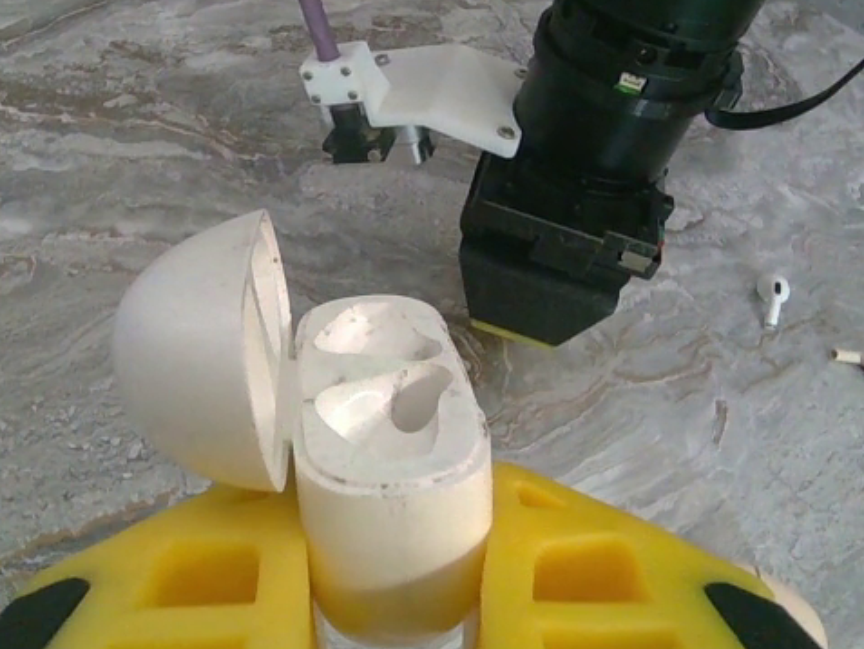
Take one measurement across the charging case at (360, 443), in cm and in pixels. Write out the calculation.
Real size: about 4.5 cm
Opposite edges: (169, 252), (479, 562)
Apparent size = sqrt((479 - 169)^2 + (562 - 252)^2) = 438 px
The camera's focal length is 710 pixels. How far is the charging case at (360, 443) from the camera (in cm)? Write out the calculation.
Distance from the camera = focal length * real size / apparent size = 710 * 4.5 / 438 = 7.3 cm
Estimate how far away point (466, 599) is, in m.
0.071
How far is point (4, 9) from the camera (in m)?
0.383
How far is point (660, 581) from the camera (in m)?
0.062
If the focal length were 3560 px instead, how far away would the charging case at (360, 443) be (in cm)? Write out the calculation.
Distance from the camera = focal length * real size / apparent size = 3560 * 4.5 / 438 = 36.6 cm
